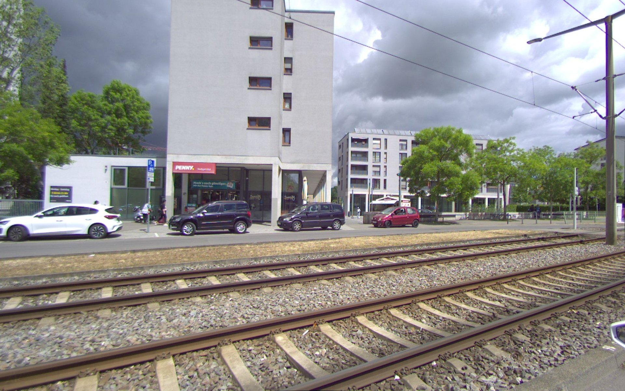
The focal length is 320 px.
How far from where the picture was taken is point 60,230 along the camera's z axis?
13443 mm

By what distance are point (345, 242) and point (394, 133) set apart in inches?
2434

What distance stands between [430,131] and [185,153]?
1987cm

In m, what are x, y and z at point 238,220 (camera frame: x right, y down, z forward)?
(-4.03, 1.17, 16.95)

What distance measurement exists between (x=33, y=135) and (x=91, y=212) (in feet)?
13.0

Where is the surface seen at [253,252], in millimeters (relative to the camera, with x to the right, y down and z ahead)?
(-1782, 1513, 9231)

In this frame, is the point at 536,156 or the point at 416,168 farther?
the point at 536,156

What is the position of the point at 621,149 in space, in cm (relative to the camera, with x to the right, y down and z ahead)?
(6162, -938, 6430)

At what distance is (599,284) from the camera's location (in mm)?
6207

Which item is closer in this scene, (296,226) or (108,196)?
(296,226)

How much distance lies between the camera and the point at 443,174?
29.9 metres

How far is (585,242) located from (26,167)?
26.0 m

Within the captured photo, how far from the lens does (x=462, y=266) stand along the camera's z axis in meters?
8.42

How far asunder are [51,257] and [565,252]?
603 inches

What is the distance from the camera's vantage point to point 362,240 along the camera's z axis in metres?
12.0

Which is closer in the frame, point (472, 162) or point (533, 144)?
point (472, 162)

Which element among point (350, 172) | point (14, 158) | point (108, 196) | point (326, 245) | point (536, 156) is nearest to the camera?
point (326, 245)

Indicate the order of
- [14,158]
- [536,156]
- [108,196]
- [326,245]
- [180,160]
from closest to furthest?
[326,245]
[14,158]
[180,160]
[108,196]
[536,156]

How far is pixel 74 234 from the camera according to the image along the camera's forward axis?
47.9 ft

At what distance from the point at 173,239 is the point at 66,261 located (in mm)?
5294

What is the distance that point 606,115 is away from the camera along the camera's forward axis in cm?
1409

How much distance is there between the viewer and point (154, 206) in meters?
21.0

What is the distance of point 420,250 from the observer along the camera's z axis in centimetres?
1101
